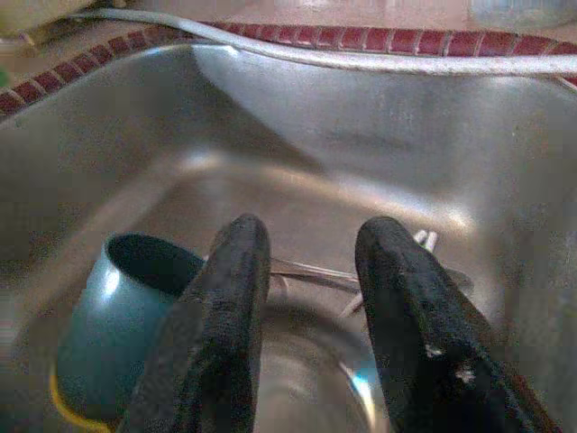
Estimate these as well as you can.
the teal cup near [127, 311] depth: 19cm
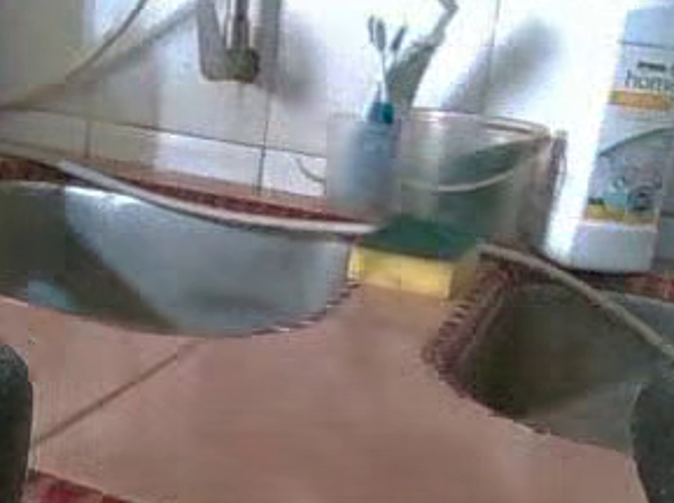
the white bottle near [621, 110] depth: 68cm
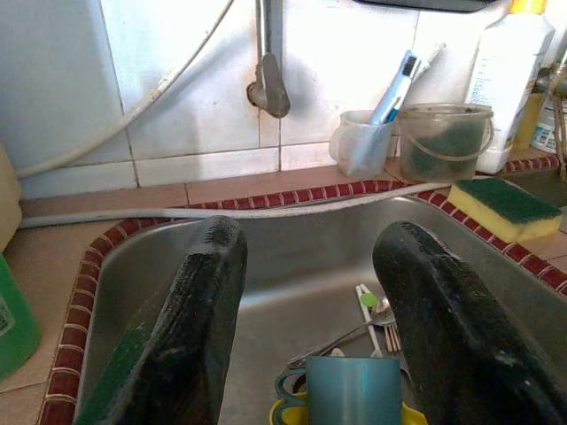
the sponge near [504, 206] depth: 38cm
